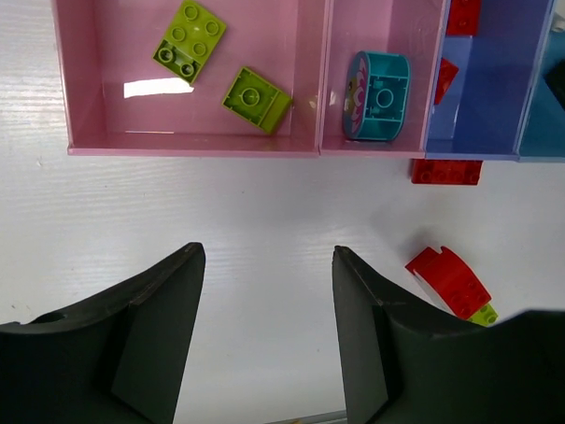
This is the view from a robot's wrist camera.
Q1. Out of pixel (295, 208) and the wide pink bin at (83, 77), which one is the farther away?
A1. Pixel (295, 208)

Q2. Identify whichever of pixel (349, 280) and pixel (148, 97) lies farther from the camera.
A2. Pixel (148, 97)

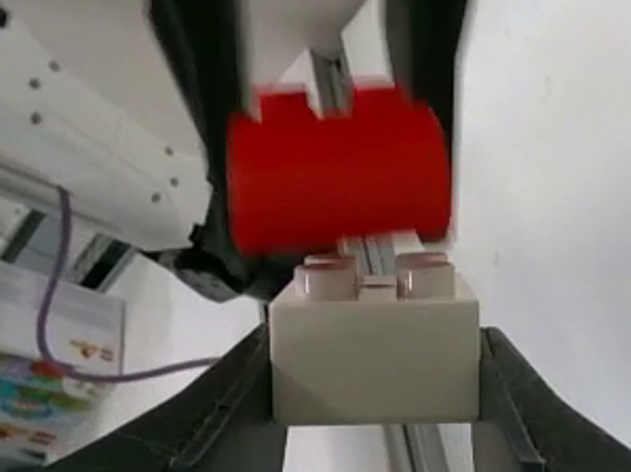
Q3. Out of the white brick at (376, 350) and pixel (43, 222), which one is the farther away?
A3. Pixel (43, 222)

Q4. Identify whichever of pixel (376, 226) and pixel (589, 125) lies farther from the camera.
A4. Pixel (589, 125)

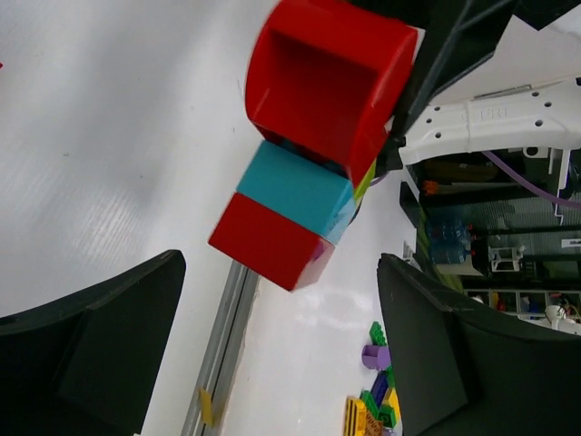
Q5. Out of pixel (536, 217) and the red brick at (268, 241), which one is the farther away?
A5. Pixel (536, 217)

Q6. Identify whichever of the cyan brick at (295, 187) and pixel (455, 334) lies farther from the camera.
A6. The cyan brick at (295, 187)

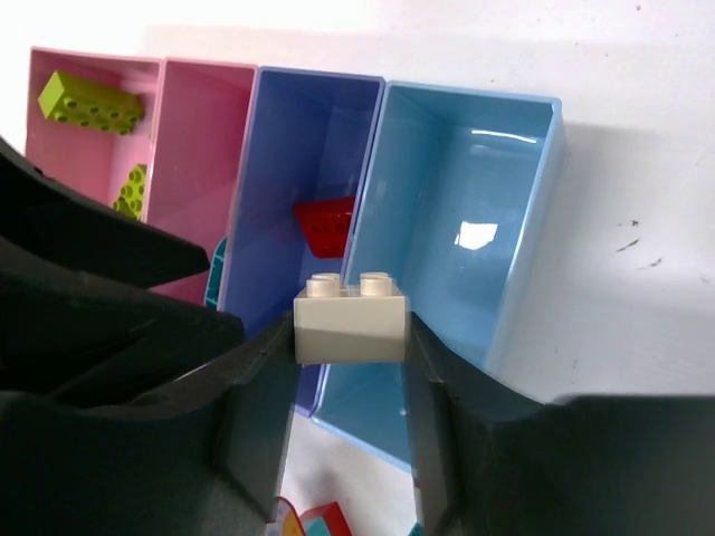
Q7. Out of the periwinkle bin at (268, 201) and the wide pink bin at (45, 145), which one is the farther away?
A7. The wide pink bin

Q8. Identify whichever of the white brick at (352, 324) and the light blue bin at (525, 223) lies farther from the camera.
A8. The light blue bin

